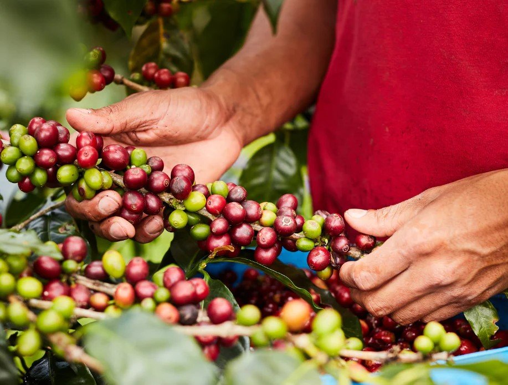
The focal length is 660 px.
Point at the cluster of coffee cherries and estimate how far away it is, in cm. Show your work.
Pixel: (160, 76)
Edge pixels: (132, 73), (190, 81)
Apparent size = √((190 - 132)² + (81 - 73)²) = 59 px
True size ≈ 4.9 cm
Distance from the camera = focal length × true size / apparent size = 660 × 4.9 / 59 = 54.8 cm
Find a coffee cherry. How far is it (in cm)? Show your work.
Pixel: (29, 343)
Edge pixels: (20, 354), (37, 331)
Apparent size = √((37 - 20)² + (354 - 331)²) = 29 px
True size ≈ 1.4 cm
Distance from the camera = focal length × true size / apparent size = 660 × 1.4 / 29 = 31.9 cm
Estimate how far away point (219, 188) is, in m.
0.439
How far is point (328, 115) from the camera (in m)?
0.634
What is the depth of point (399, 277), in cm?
43.9
